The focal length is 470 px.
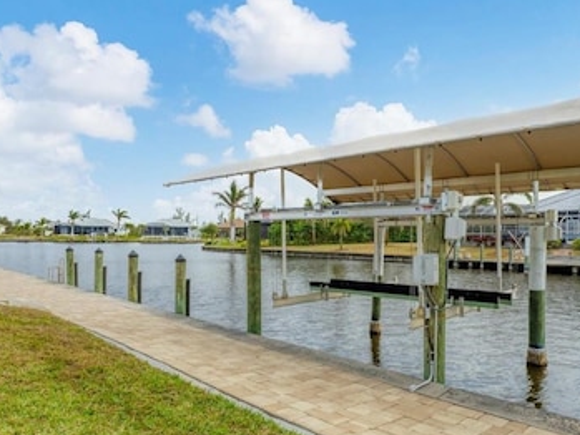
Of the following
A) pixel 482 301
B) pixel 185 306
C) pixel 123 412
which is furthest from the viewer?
pixel 185 306

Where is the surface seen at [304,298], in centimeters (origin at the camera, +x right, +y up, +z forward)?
(30, -150, 866)

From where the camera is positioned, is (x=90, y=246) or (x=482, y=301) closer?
(x=482, y=301)

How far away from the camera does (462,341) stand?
1114cm

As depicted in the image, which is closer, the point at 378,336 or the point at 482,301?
the point at 482,301

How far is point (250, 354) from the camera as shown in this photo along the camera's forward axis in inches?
290

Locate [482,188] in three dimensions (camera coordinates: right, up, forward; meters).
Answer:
(3.82, 0.56, 9.14)

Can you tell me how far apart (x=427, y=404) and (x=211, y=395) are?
7.83 feet

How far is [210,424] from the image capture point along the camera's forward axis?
14.3 feet

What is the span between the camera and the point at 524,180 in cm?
804

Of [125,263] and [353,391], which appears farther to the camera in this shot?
[125,263]

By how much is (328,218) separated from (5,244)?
79.1m

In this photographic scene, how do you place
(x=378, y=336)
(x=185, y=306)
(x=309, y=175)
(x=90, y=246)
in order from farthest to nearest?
(x=90, y=246) → (x=185, y=306) → (x=378, y=336) → (x=309, y=175)

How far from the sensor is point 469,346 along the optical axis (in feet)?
35.1

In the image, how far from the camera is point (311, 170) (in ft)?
29.8

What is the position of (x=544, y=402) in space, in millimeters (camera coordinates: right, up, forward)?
(4118, -2997, 7243)

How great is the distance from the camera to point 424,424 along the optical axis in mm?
4491

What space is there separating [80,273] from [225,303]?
44.8 feet

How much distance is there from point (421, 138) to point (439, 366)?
3087 millimetres

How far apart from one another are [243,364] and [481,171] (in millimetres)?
5242

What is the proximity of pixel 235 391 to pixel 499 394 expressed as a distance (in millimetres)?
4723

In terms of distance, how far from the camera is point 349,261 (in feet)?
123

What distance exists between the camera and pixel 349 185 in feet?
33.0
